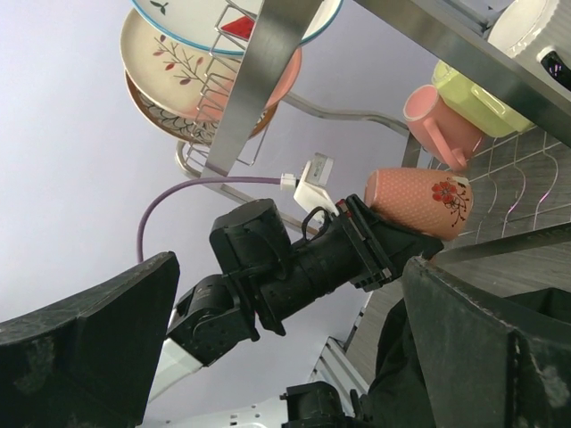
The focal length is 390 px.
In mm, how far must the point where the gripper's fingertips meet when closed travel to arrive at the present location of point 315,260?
243

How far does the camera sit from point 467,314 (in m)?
0.093

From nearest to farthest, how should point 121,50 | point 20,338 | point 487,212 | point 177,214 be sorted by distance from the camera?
point 20,338, point 121,50, point 487,212, point 177,214

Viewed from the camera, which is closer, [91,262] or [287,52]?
[287,52]

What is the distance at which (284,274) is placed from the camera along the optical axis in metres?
0.378

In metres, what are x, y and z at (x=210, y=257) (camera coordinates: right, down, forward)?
(-0.143, 0.083, 0.738)

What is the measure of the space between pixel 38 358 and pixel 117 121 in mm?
697

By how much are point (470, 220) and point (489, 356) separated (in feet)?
1.640

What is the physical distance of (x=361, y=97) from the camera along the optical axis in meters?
0.783

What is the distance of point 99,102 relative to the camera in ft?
2.246

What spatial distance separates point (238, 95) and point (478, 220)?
38.2cm

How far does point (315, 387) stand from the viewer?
48.3 centimetres

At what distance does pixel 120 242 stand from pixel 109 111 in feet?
0.768

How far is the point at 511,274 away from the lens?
1.427 ft

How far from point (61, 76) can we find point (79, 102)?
5.1cm

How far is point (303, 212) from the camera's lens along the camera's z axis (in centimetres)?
70.3

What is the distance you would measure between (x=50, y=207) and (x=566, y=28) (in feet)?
2.511

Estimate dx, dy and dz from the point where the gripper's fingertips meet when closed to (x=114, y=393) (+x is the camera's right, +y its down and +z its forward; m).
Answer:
(-0.045, 0.027, -0.049)

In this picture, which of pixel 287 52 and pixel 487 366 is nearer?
pixel 487 366

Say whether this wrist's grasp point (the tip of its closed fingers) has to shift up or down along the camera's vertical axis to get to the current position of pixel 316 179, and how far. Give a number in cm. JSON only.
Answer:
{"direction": "up", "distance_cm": 5.7}

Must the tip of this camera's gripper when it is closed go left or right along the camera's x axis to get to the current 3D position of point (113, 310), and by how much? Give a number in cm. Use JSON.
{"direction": "left", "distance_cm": 4.5}

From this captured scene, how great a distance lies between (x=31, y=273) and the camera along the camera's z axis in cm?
68.4

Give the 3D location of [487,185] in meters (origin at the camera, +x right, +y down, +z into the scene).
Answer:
(0.274, -0.039, 0.513)

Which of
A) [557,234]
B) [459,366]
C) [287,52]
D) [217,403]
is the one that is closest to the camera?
[459,366]

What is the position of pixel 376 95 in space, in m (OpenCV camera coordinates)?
(0.187, -0.243, 0.789)

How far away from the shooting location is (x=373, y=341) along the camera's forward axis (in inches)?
25.60
